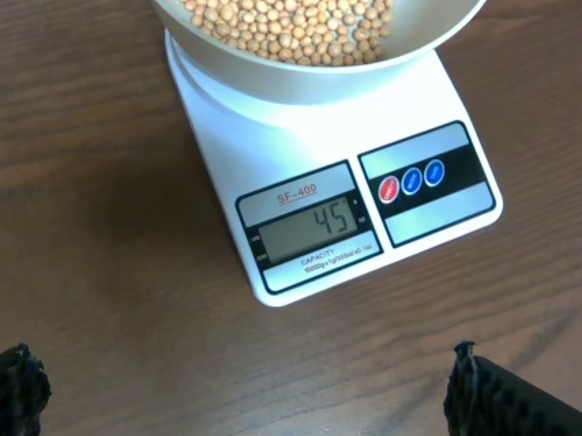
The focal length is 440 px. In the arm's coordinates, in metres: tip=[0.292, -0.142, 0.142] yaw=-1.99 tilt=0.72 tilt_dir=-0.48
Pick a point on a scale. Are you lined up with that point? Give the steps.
Scale: at (335, 183)
Where the gripper would land if it went straight down: (233, 358)
Error right in the image ≈ 0.055 m
Error up in the image ≈ 0.093 m
Image right, in the arm's axes = (cos(yaw), sin(yaw)) = (cos(-1.99), sin(-1.99)) = (-0.407, -0.913)
Image up, in the arm's axes = (-sin(yaw), cos(yaw)) = (0.913, -0.407)
Move = error right · image right + error up · image up = 0.055 · (-0.407, -0.913) + 0.093 · (0.913, -0.407) = (0.063, -0.088) m
Target = tip + move = (0.292, -0.142) + (0.063, -0.088) = (0.355, -0.230) m
Length of the move = √(0.063² + (-0.088)²) = 0.108 m
Lined up (within 0.02 m)? 0.108 ≥ 0.02, so no
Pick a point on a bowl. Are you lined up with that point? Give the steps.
Bowl: at (318, 33)
Where the gripper would land if it went straight down: (233, 358)
Error right in the image ≈ 0.041 m
Error up in the image ≈ 0.167 m
Image right, in the arm's axes = (cos(yaw), sin(yaw)) = (cos(-1.99), sin(-1.99)) = (-0.407, -0.913)
Image up, in the arm's axes = (-sin(yaw), cos(yaw)) = (0.913, -0.407)
Move = error right · image right + error up · image up = 0.041 · (-0.407, -0.913) + 0.167 · (0.913, -0.407) = (0.136, -0.105) m
Target = tip + move = (0.292, -0.142) + (0.136, -0.105) = (0.428, -0.247) m
Length of the move = √(0.136² + (-0.105)²) = 0.172 m
Lined up (within 0.02 m)? 0.172 ≥ 0.02, so no
